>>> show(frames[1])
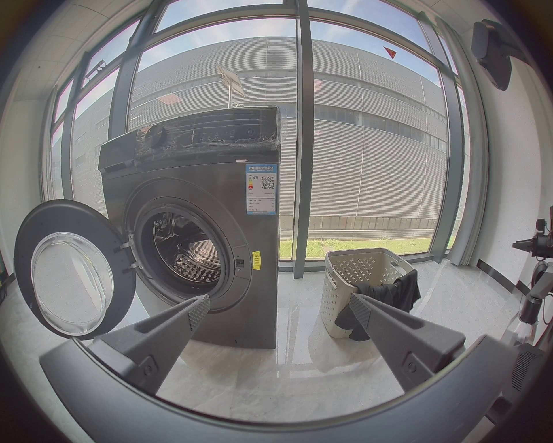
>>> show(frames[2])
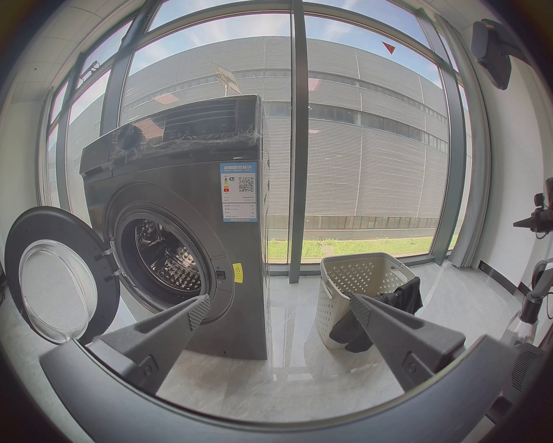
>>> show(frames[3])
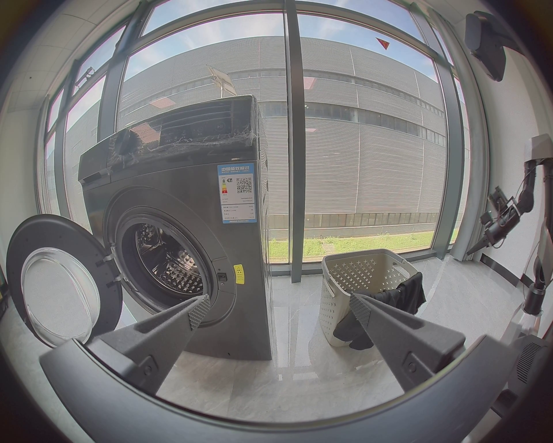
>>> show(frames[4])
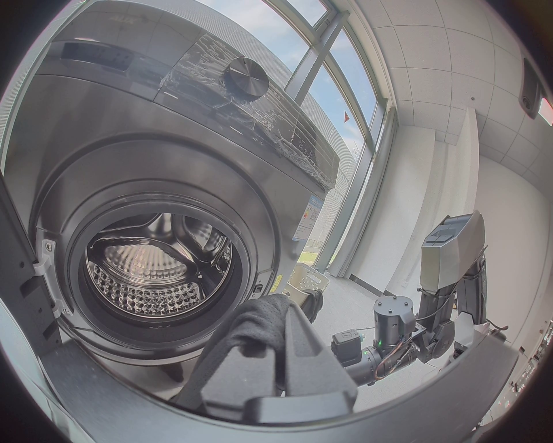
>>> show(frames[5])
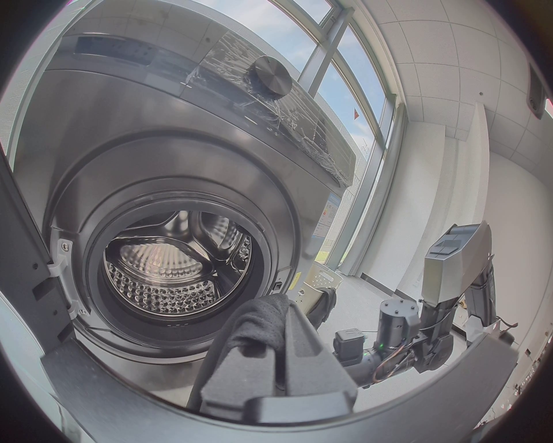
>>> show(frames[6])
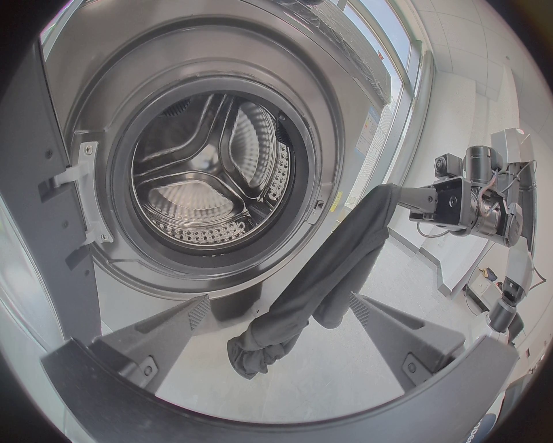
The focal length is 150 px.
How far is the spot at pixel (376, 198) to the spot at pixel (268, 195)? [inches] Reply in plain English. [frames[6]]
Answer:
It comes to 18 in.
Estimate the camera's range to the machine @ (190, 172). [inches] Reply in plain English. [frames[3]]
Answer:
The depth is 10 in.
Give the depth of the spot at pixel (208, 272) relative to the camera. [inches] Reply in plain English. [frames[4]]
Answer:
Close to 21 in.
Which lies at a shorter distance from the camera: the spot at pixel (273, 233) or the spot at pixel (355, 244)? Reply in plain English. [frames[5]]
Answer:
The nearer one is the spot at pixel (273, 233).
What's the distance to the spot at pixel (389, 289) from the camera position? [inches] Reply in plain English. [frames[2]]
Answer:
About 23 in.
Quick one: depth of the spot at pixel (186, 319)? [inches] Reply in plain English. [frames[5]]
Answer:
It's 12 in away.
